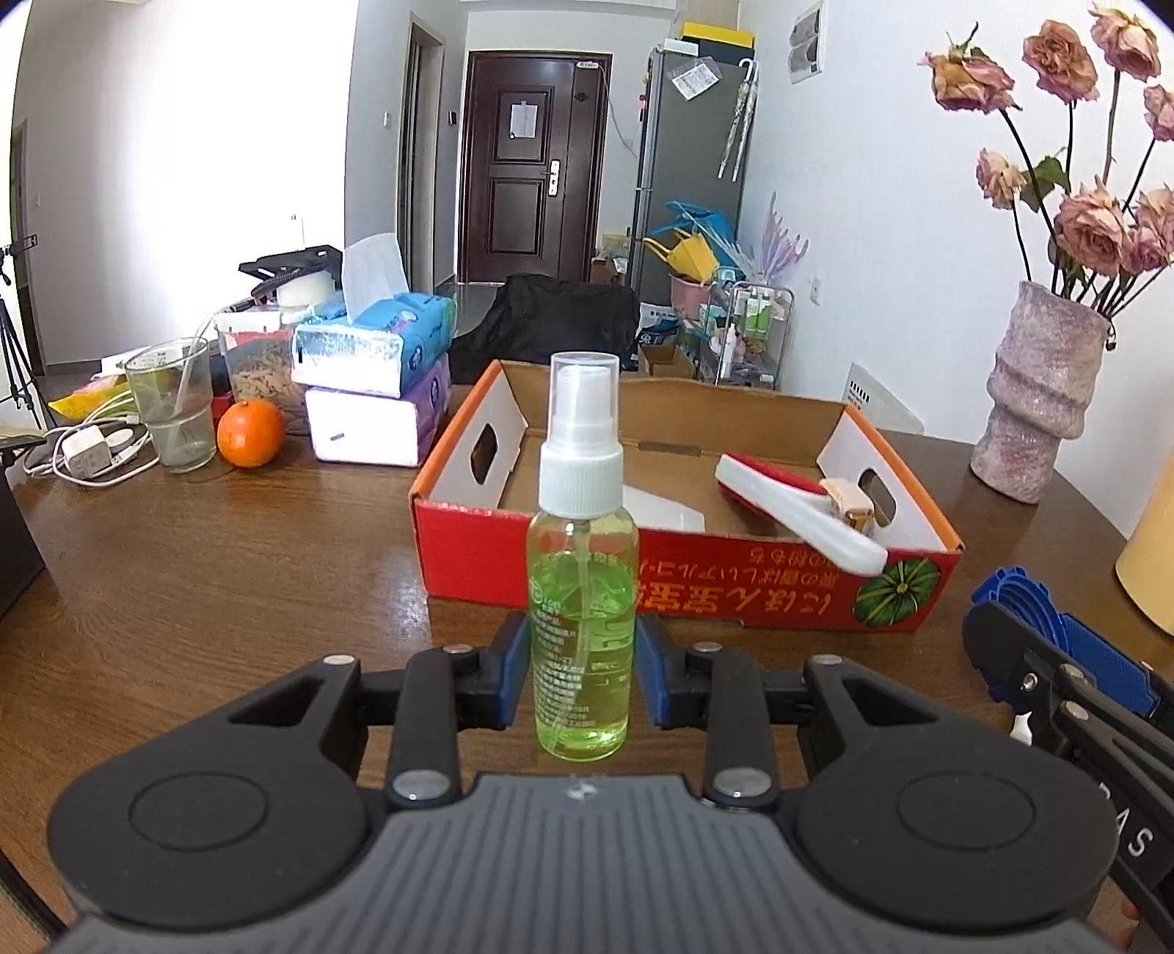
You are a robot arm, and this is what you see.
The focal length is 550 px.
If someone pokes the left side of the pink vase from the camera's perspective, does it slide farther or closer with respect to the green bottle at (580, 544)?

farther

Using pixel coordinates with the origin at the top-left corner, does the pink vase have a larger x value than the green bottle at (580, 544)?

yes

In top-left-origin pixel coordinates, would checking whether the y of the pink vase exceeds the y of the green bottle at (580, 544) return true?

no

